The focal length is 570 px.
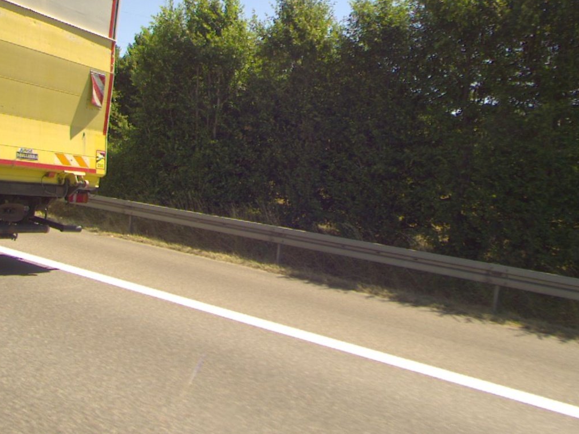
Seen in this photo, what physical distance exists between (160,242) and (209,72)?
16.7 ft

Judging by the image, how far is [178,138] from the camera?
1563 cm

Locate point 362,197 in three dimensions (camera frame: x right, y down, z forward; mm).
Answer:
(1659, -429, 12940)

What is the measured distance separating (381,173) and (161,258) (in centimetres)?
522

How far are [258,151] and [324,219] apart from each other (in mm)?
3214

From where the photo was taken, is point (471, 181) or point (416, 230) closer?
point (416, 230)

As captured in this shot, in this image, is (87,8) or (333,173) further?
(333,173)

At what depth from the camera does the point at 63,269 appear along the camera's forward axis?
26.7ft

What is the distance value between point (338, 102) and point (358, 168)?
157cm

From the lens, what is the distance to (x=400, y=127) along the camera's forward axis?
12.6 m

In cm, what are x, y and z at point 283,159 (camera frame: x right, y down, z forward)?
(-14, -137, 1384)

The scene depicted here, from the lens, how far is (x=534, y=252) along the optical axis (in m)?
11.1

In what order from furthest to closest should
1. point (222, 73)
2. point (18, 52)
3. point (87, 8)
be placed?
point (222, 73) → point (87, 8) → point (18, 52)

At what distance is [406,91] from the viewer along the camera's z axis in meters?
13.4

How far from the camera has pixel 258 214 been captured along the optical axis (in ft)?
47.2

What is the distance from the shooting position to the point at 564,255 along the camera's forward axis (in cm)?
1063

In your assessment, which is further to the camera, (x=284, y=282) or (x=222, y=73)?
(x=222, y=73)

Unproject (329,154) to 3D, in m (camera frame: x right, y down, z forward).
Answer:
(1.00, -1.52, 14.23)

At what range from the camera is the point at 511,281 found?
8.84 m

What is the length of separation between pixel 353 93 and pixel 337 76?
729mm

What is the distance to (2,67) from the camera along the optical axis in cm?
528

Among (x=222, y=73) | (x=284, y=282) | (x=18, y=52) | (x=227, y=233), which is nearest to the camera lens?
(x=18, y=52)

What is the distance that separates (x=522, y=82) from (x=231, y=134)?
707 cm
